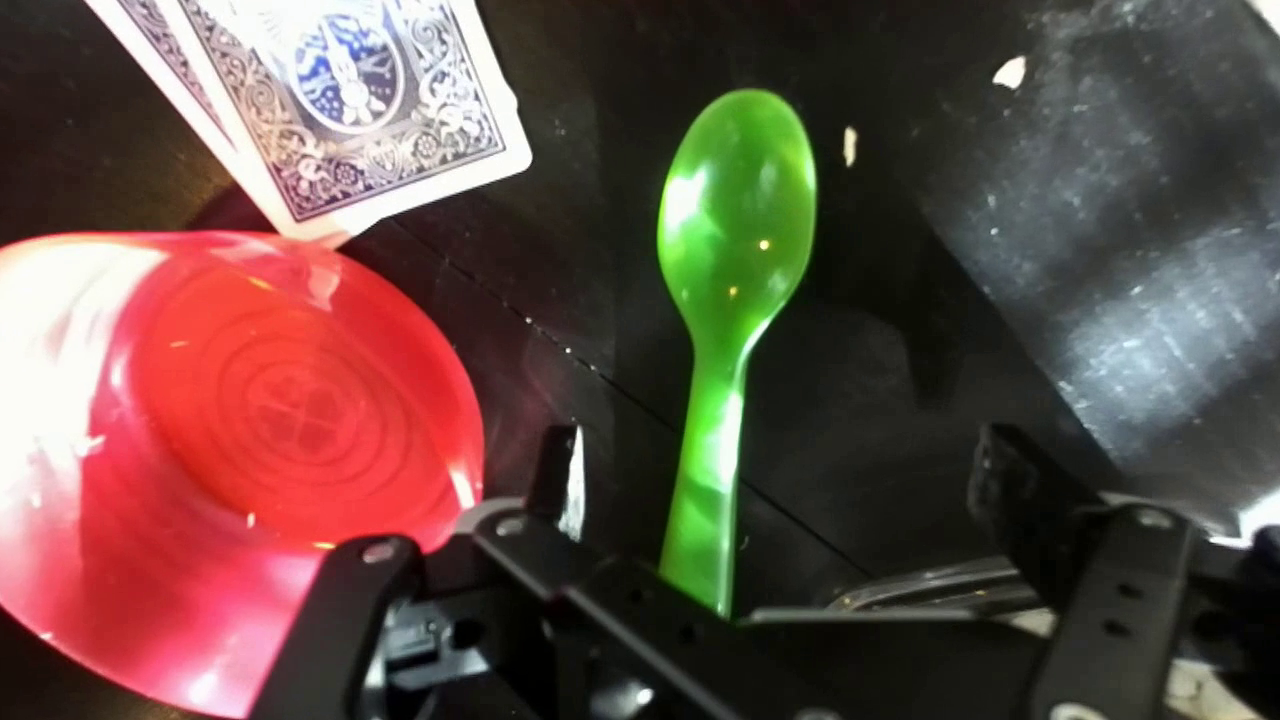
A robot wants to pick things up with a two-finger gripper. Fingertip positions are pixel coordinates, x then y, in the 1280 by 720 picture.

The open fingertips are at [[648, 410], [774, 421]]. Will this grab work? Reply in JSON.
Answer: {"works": true}

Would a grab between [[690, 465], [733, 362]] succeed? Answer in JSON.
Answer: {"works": false, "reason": "too_narrow"}

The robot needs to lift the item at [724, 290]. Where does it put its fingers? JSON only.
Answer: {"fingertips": [[610, 353], [824, 376]]}

